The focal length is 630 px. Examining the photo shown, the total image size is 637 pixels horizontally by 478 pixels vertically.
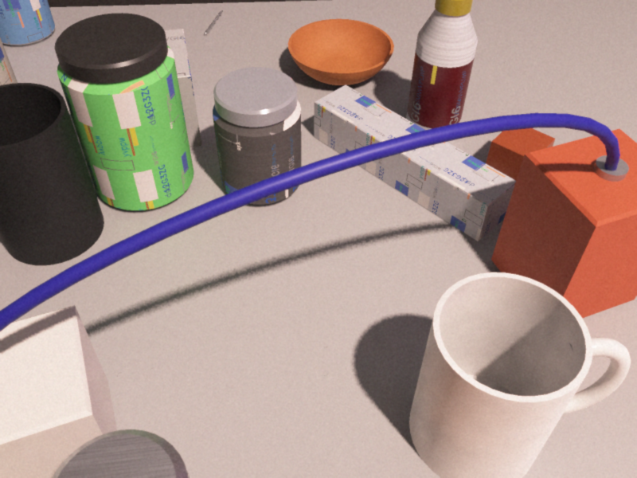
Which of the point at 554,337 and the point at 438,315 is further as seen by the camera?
the point at 554,337

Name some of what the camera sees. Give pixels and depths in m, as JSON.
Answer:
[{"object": "jar", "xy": [256, 128], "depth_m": 0.468}, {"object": "bottle", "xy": [442, 65], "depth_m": 0.531}, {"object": "box", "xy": [419, 170], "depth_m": 0.508}, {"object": "bowl", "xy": [341, 50], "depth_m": 0.688}]

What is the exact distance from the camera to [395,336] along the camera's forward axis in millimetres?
437

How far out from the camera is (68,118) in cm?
43.3

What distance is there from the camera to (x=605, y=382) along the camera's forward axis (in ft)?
1.165

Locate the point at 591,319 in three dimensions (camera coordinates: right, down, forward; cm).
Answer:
(19.5, 5.8, 44.9)

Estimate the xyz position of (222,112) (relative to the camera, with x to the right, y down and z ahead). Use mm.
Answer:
(-72, -94, 468)

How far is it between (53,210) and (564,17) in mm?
630

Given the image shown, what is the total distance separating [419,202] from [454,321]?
18.5cm

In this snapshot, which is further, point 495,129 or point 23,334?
point 23,334

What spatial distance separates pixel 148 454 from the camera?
23.7 centimetres

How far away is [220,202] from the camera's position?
26.8 cm

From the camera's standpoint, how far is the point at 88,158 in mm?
489

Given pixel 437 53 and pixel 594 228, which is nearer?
pixel 594 228

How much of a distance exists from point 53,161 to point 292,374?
8.49 inches

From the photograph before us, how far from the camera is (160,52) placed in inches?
17.43

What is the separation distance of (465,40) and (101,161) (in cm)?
30.9

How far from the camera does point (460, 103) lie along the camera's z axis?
1.860ft
